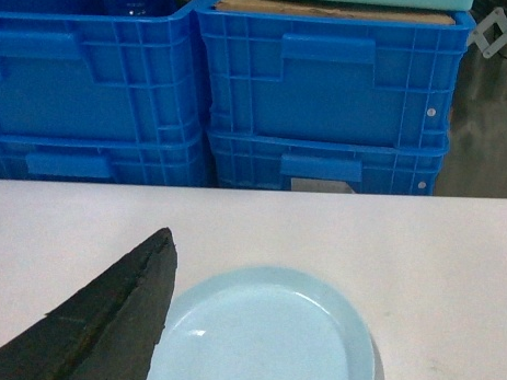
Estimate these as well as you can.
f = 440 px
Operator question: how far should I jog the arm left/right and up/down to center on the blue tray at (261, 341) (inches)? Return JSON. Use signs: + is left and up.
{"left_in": 2, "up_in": -10}
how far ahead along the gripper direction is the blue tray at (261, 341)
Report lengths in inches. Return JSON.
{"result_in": 6}
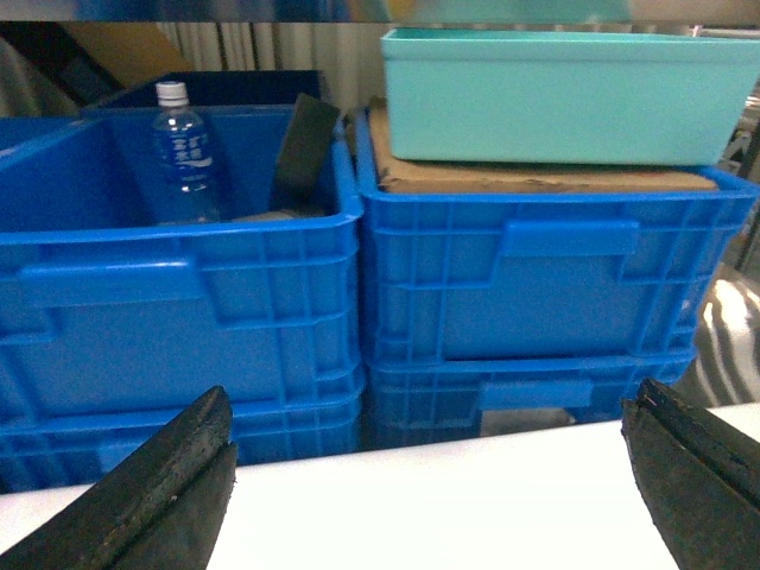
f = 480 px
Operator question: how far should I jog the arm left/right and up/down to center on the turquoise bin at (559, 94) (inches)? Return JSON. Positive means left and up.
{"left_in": -5, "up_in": 0}
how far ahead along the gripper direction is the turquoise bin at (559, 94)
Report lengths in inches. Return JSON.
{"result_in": 14}
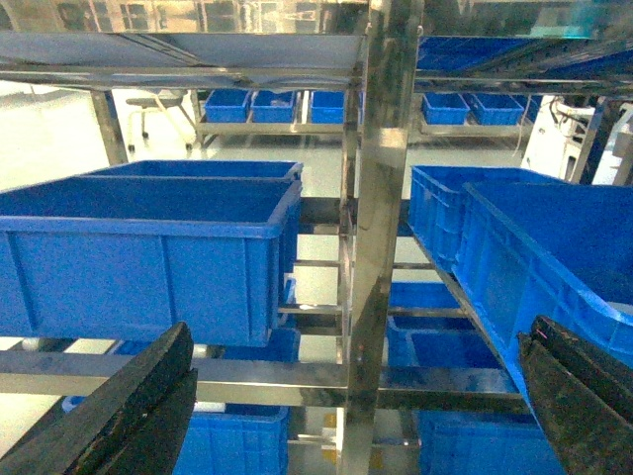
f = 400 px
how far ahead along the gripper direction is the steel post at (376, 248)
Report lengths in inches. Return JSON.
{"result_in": 10}
